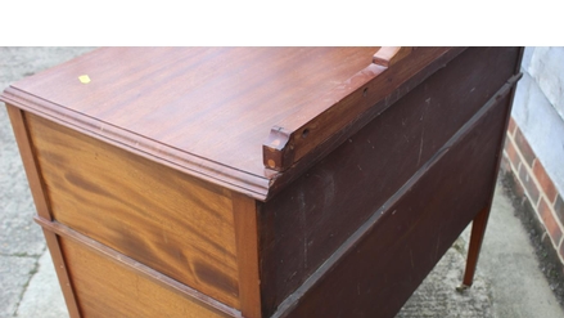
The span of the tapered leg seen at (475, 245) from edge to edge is 0.03 m.
